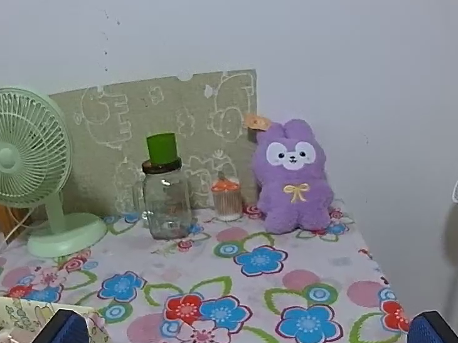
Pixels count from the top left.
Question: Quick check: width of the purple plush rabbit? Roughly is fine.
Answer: About 12cm

